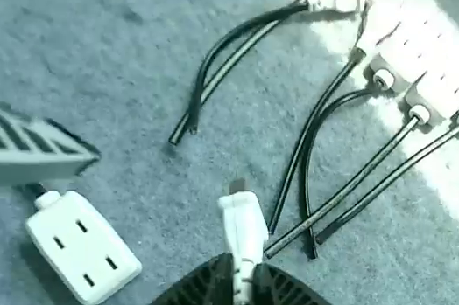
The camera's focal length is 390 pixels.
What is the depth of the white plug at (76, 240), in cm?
18.9
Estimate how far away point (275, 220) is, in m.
0.215
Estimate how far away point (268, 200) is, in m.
0.221
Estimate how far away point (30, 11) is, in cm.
21.2
